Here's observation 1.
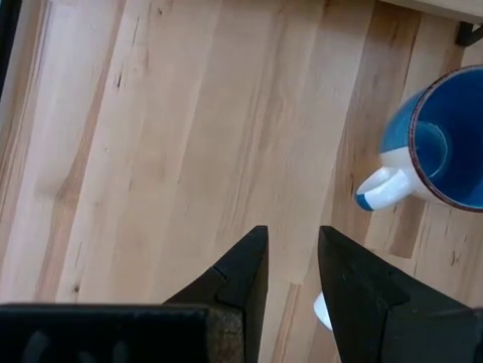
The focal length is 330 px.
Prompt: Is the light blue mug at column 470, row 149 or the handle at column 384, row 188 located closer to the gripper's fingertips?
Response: handle

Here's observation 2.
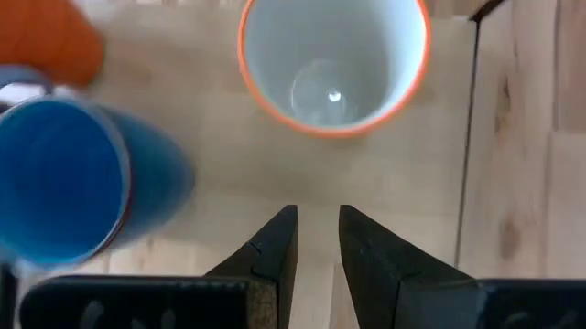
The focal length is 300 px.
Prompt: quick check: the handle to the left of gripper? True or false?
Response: True

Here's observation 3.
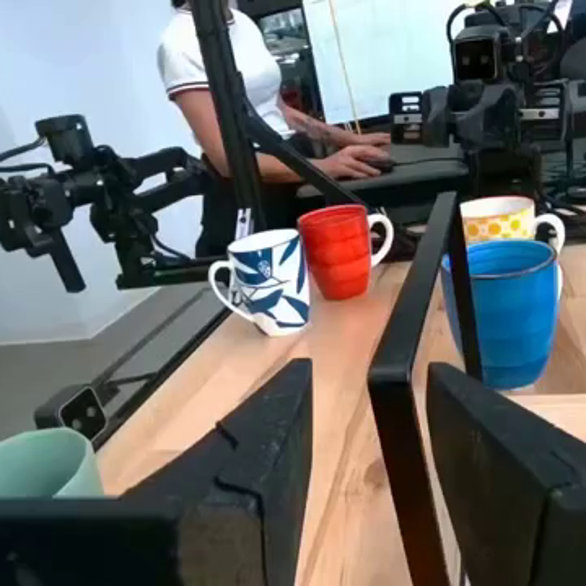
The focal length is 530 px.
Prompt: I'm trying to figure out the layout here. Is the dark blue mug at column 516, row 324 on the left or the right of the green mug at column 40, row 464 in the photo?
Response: right

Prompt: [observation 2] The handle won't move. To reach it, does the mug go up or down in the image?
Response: up

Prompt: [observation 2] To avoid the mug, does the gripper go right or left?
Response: right

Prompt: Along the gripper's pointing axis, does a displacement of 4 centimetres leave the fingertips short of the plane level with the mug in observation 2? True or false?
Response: True

